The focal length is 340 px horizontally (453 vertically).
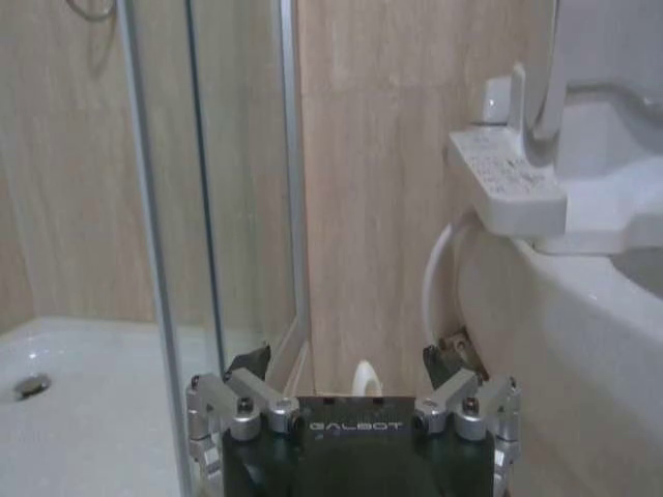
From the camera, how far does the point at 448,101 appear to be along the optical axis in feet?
2.35

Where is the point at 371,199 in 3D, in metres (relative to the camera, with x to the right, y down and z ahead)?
(0.084, -0.089, 0.756)

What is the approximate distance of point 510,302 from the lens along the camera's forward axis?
1.393ft

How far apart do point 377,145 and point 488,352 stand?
1.318ft

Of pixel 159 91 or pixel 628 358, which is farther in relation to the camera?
pixel 159 91

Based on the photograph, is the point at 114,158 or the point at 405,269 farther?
the point at 114,158

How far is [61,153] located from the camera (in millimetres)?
921

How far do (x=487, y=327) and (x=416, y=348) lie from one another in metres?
0.32

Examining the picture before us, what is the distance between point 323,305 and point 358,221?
172mm

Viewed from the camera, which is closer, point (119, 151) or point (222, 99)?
point (222, 99)

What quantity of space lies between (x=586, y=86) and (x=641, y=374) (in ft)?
0.85

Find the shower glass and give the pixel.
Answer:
(207, 186)

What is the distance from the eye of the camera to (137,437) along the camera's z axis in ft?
2.34

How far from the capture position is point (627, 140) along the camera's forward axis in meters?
0.40

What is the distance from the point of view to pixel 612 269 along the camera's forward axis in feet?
1.08

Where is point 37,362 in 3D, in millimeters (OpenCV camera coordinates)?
(-793, 223, 898)

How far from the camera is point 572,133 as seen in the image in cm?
40.3

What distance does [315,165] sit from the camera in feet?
2.53
